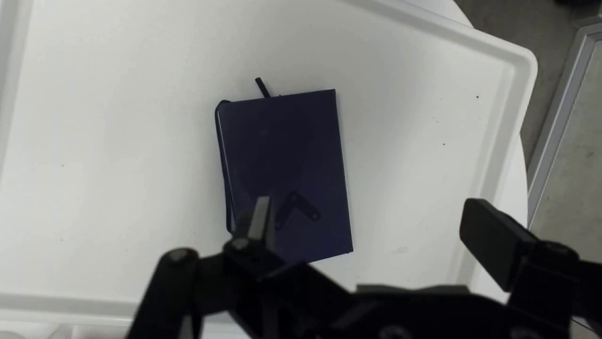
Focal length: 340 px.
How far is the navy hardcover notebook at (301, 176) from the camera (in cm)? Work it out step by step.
Actual size ≈ 14.7 cm
Opposite edges: (225, 186), (344, 172)
Size in pixels = √((344 − 225)² + (186 − 172)²) = 120 px
Depth = focal length × actual size ÷ size in pixels = 340 × 14.7 ÷ 120 = 41.6 cm
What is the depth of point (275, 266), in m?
0.103
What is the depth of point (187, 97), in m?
0.393
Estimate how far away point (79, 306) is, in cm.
38.8
